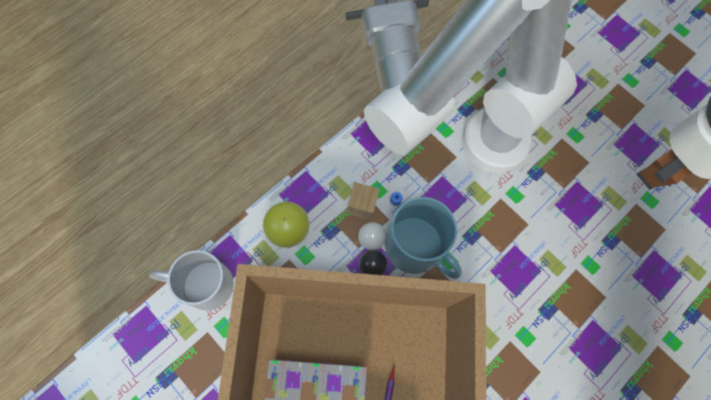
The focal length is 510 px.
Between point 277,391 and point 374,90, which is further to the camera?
point 374,90

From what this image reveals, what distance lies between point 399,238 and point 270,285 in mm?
226

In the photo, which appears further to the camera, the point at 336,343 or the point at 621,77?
the point at 621,77

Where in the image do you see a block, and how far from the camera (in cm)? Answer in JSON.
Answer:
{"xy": [363, 201], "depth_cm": 77.5}

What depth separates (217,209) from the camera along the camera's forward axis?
1.56 metres

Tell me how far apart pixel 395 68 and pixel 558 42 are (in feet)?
0.66

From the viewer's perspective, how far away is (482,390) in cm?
57.4

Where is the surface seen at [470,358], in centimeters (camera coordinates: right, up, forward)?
(13.8, -19.0, 60.7)

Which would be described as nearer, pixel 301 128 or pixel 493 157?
pixel 493 157

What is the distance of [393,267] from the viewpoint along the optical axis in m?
0.79

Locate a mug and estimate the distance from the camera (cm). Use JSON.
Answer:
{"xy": [197, 280], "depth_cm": 76.5}

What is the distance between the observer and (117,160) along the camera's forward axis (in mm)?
1596

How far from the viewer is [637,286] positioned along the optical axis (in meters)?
0.79

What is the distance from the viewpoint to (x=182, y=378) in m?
0.72

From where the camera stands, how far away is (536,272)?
0.79 m

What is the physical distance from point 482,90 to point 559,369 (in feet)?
1.54

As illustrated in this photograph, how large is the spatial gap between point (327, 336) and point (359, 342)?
0.05 metres

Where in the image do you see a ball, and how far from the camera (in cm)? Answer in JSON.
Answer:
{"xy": [373, 263], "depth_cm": 74.4}

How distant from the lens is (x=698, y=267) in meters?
0.80

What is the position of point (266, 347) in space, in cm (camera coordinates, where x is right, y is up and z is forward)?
(-13.0, -21.5, 74.0)
